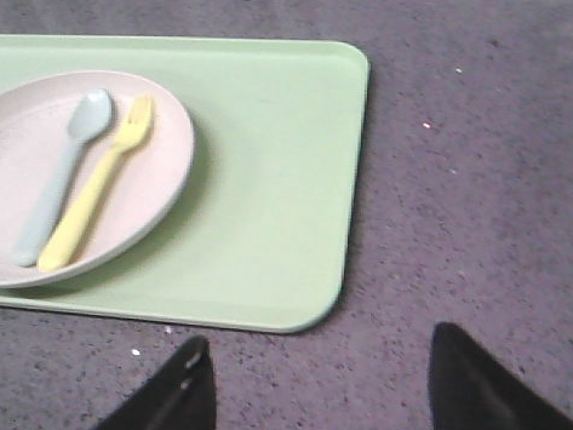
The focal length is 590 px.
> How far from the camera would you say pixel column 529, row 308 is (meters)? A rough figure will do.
Somewhere near 0.33 meters.
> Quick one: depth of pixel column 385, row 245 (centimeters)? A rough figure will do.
That's 37 centimeters.
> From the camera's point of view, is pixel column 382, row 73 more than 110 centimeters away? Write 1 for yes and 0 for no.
0
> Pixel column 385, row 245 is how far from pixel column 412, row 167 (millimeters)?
It's about 69 millimeters.
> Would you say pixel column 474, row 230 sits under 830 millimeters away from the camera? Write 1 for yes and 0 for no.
1
